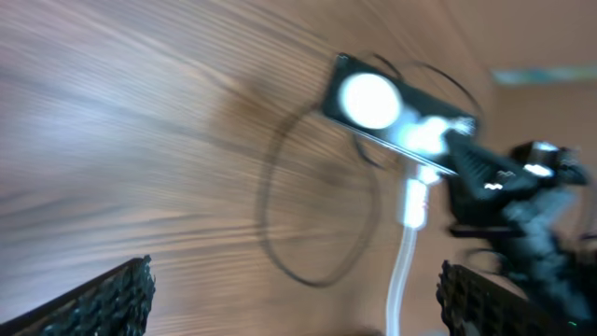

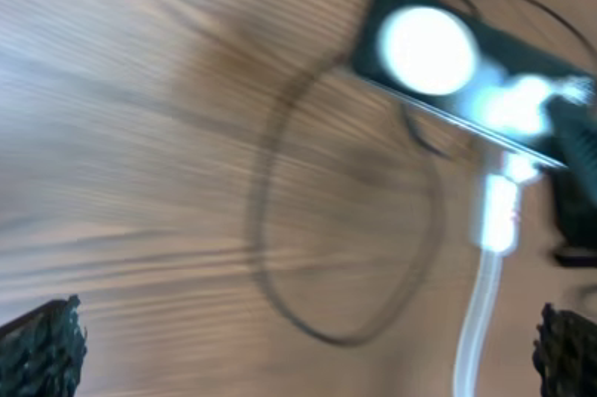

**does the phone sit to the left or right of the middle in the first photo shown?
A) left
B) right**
B) right

